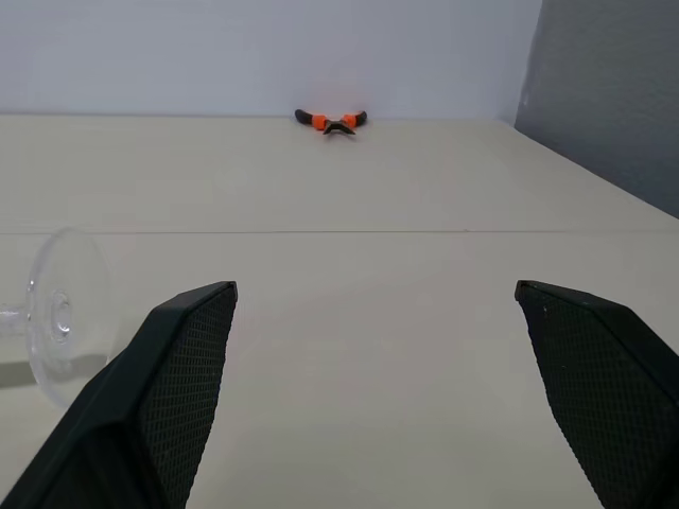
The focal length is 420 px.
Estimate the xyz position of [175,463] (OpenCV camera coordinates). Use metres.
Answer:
(-0.025, 0.033, 0.066)

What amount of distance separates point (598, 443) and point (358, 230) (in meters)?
0.29

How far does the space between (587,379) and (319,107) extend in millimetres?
643

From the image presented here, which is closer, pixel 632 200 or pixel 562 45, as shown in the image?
pixel 632 200

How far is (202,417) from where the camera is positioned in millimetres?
78

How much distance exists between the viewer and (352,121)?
63.8cm

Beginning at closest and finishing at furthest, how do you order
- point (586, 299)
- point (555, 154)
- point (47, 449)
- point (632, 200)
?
point (47, 449) → point (586, 299) → point (632, 200) → point (555, 154)

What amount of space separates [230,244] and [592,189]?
40.5 centimetres

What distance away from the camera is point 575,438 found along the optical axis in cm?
7.9

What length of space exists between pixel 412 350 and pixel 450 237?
6.06 inches

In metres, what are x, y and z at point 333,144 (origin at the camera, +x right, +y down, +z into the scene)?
(0.000, -0.152, 0.576)

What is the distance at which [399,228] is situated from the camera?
363 millimetres

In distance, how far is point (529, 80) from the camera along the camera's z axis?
0.68m

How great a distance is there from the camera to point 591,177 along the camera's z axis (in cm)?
50.7

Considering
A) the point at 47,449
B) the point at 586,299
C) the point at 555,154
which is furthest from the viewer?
the point at 555,154

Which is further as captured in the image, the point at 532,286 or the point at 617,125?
the point at 617,125

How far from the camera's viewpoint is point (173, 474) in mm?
66

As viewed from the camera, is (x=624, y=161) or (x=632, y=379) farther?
(x=624, y=161)

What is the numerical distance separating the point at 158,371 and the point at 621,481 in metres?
0.07

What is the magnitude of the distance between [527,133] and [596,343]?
73.0cm

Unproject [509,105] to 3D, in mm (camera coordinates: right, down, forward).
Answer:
(296, -253, 701)

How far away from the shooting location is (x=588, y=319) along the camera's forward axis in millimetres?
75

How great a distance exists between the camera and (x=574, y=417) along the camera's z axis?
0.259 ft
